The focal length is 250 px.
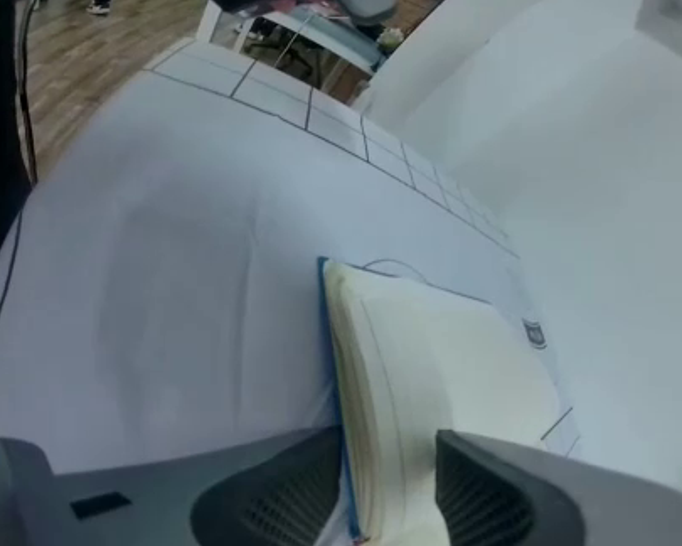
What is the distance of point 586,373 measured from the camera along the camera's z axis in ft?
0.896

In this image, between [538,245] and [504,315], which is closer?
[504,315]

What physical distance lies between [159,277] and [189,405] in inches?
2.17

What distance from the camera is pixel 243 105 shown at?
0.192 metres

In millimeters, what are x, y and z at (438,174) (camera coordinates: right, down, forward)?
(147, -157, 367)

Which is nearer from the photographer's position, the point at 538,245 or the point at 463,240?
the point at 463,240

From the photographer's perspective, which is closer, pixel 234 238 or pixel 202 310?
pixel 202 310

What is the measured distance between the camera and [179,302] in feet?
0.338

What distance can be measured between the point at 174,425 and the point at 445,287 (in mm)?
216

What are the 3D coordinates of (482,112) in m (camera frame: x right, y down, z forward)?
(0.307, -0.382, 0.483)

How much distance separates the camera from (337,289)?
138 mm

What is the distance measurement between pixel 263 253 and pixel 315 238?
0.123 ft

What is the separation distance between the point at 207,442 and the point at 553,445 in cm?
35.6

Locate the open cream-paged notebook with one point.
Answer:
[438, 361]

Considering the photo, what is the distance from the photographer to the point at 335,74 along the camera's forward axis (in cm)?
162.1

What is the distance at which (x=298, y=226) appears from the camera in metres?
0.160

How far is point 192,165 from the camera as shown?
0.458 ft

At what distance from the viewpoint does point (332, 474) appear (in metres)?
0.095
